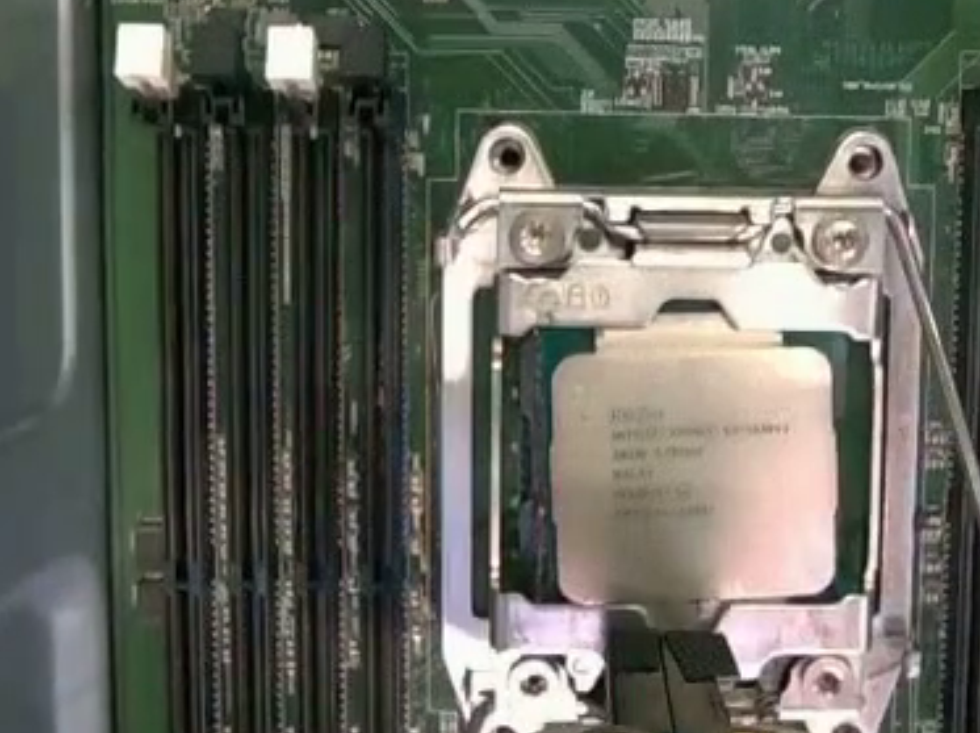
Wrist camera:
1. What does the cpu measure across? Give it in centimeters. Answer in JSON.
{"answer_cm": 4.4}
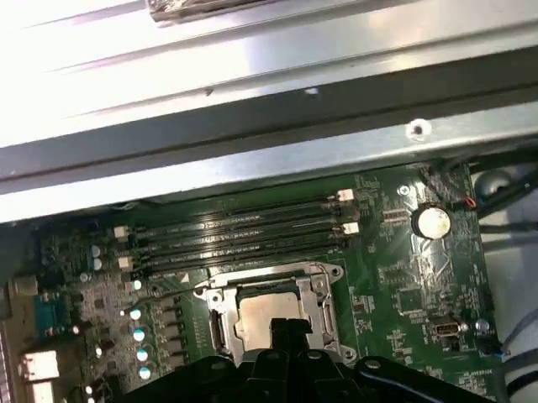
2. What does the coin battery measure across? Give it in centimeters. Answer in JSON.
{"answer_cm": 2.4}
